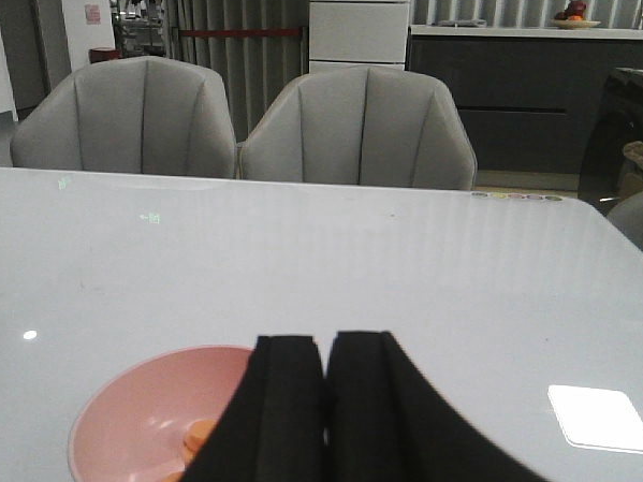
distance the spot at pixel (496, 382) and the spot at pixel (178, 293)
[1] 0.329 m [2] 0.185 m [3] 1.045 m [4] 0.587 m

1

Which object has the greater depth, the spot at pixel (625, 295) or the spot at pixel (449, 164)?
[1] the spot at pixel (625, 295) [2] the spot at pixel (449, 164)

2

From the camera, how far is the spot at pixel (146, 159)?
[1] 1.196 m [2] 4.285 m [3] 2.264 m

1

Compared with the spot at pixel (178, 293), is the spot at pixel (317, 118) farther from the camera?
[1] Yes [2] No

1

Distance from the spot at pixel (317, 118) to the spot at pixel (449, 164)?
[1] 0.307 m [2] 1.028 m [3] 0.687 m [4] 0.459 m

1

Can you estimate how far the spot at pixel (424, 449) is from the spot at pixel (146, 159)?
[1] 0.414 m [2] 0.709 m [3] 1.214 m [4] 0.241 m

3

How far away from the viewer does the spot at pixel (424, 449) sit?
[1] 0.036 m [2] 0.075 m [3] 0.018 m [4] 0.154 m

2

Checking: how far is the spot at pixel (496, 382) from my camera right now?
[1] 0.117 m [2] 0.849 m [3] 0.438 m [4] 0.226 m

3

